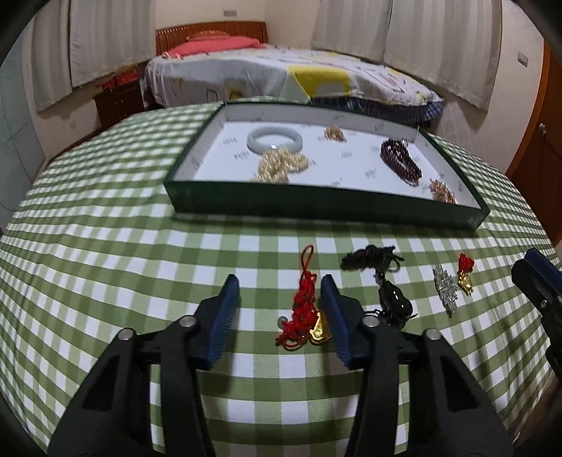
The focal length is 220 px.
Q: Could you estimate how far the silver brooch at (445, 287) is from the camera, in mm? A rough figure will do. Answer in a sentence.
A: From the look of it, the silver brooch at (445, 287) is 130mm from the camera.
Q: Camera-to-red knotted charm at (303, 309) range, in mm? A rough figure will do. Answer in a sentence.
A: From the viewpoint of this photo, the red knotted charm at (303, 309) is 119mm away.
Q: Report the depth value at the black corded pendant at (389, 290). (Unit: mm) A rough figure will do. Answer in a sentence.
A: From the lens, the black corded pendant at (389, 290) is about 126mm away.
Q: What's the distance to the spot at (411, 176) from the camera position, in mm? A rough figure will do. Answer in a sentence.
A: The range from the camera to the spot at (411, 176) is 224mm.
Q: Estimate how far from the lens the spot at (196, 50) is. (Unit: mm) A rough figure will do. Tell me briefly.
A: Measured from the camera, the spot at (196, 50) is 1278mm away.
